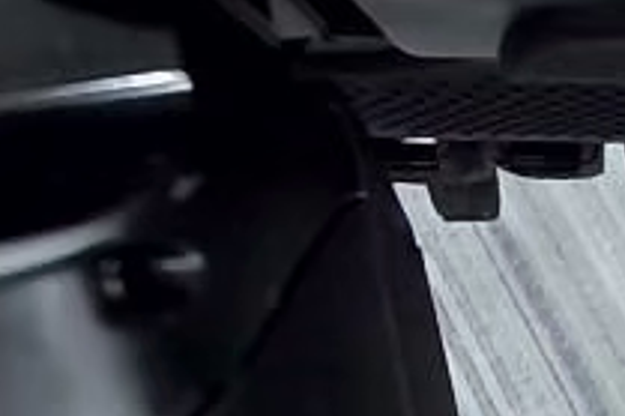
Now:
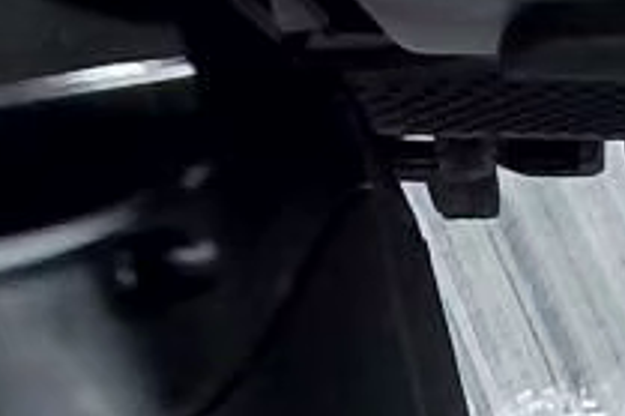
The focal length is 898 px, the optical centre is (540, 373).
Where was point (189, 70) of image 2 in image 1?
on the gripper
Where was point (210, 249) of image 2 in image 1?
on the gripper
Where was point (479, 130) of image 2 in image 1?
on the gripper
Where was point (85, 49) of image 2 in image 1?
on the gripper
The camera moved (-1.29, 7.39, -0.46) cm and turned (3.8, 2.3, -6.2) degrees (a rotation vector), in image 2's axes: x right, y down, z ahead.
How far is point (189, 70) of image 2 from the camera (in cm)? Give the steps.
Match in image 1: it moves with the camera, so can't triangulate
Estimated depth ≈ 5.0 cm
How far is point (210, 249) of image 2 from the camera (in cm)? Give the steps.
Match in image 1: it moves with the camera, so can't triangulate
Estimated depth ≈ 4.7 cm
